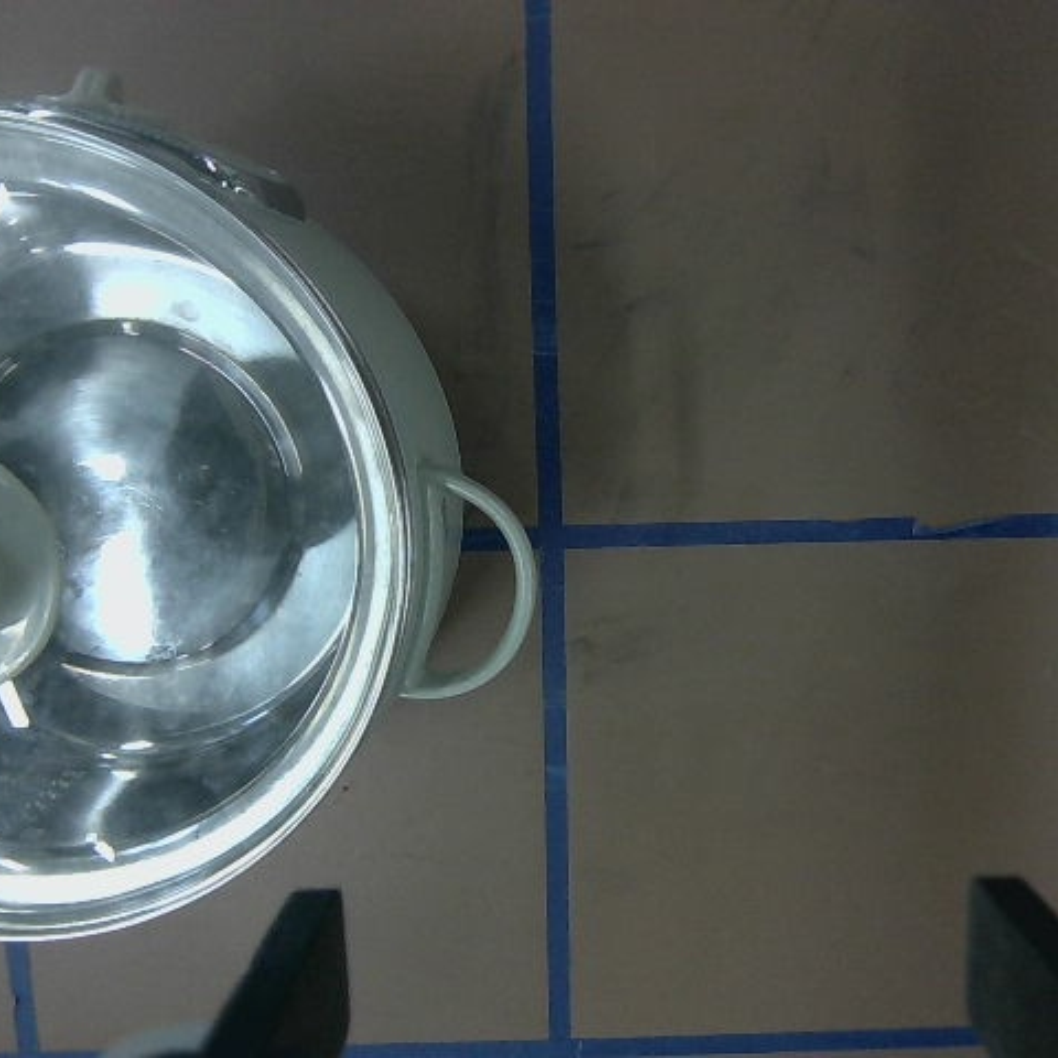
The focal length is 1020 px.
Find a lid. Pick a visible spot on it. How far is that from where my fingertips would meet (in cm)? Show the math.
Where the fingertips would meet: at (648, 905), depth ≈ 16.0 cm
Lid: at (78, 314), depth ≈ 34.2 cm
Ahead = object depth − fingertip depth = 34.2 − 16.0 = 18.2 cm
Right of the fingertips ≈ -17.9 cm
Down from the fingertips ≈ -13.0 cm
Total distance = √(ahead² + right² + down²) = √(18.2² + (-17.9)² + (-13.0)²) = 28.6 cm
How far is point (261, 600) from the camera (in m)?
0.358
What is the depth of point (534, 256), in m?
0.413
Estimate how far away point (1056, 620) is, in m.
0.439
